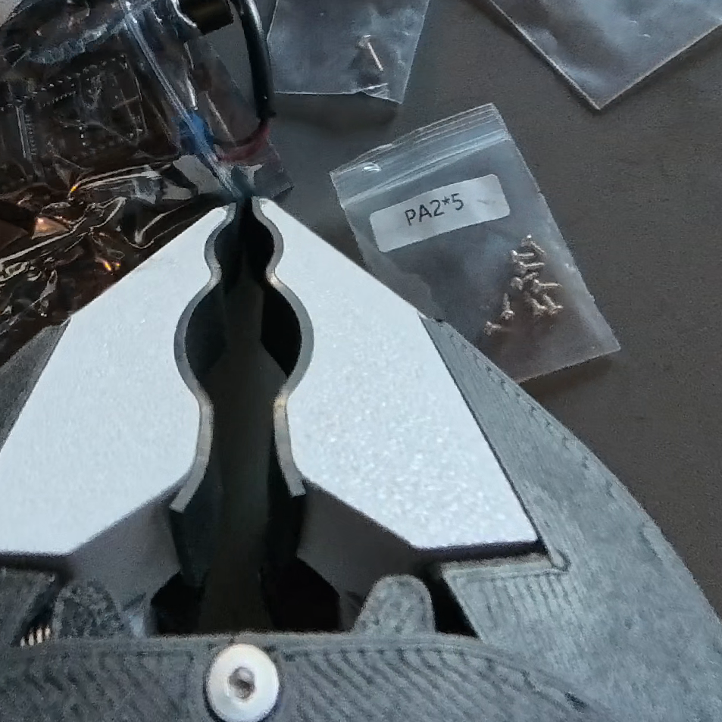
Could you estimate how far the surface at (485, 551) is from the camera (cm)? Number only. 7.2
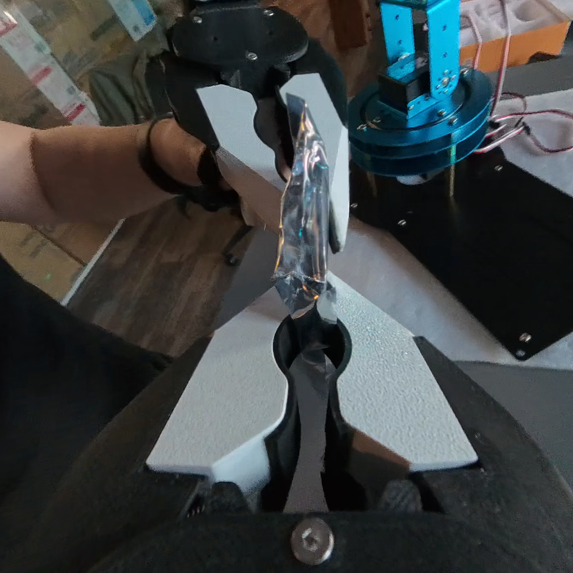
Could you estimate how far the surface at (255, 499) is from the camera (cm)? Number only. 20.5
